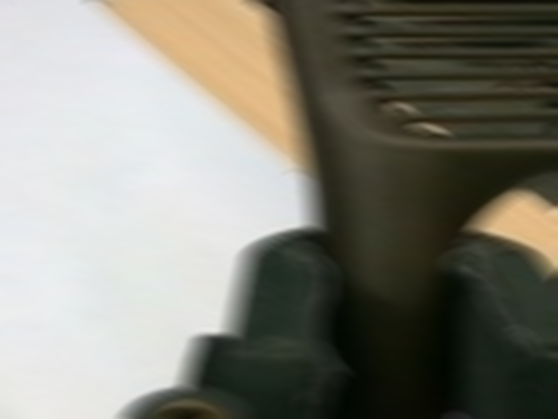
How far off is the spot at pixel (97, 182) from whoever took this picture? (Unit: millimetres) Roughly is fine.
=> I'd say 339 millimetres.
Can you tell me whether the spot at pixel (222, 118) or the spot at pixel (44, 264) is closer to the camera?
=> The spot at pixel (44, 264) sits closer.
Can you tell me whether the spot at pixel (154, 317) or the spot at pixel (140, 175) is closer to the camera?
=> the spot at pixel (154, 317)
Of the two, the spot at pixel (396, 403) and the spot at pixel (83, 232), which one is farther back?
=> the spot at pixel (83, 232)
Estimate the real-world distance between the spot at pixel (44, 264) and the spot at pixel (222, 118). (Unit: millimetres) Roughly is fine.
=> roughly 115 millimetres
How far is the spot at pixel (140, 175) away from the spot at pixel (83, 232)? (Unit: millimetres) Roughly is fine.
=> It comes to 40 millimetres.
